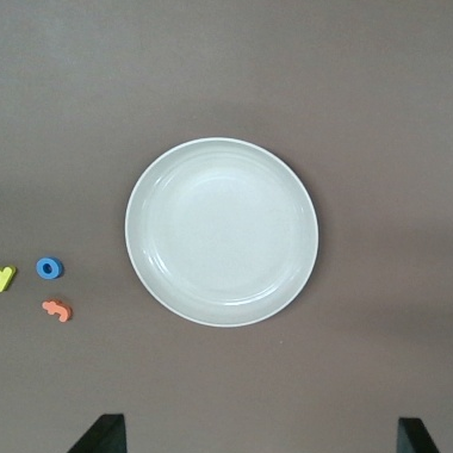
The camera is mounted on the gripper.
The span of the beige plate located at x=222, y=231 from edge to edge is 199 mm.
